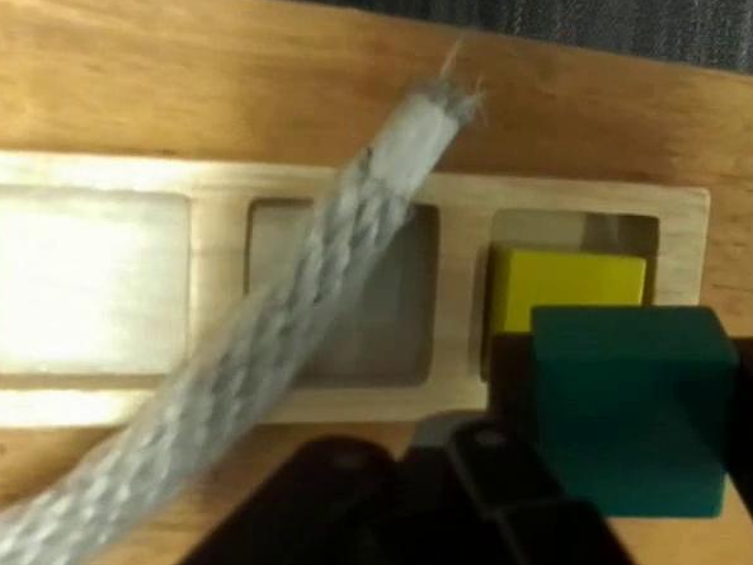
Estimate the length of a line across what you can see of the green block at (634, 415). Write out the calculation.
Real size ≈ 3.6 cm
Edge pixels: (634, 307), (634, 516)
Apparent size = 516 - 307 = 209 px
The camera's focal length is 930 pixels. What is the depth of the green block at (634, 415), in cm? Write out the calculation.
Distance from the camera = focal length * real size / apparent size = 930 * 3.6 / 209 = 16.0 cm
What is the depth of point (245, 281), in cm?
19.3
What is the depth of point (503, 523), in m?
0.100
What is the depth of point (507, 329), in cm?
19.9
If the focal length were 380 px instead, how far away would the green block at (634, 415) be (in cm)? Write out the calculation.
Distance from the camera = focal length * real size / apparent size = 380 * 3.6 / 209 = 6.5 cm
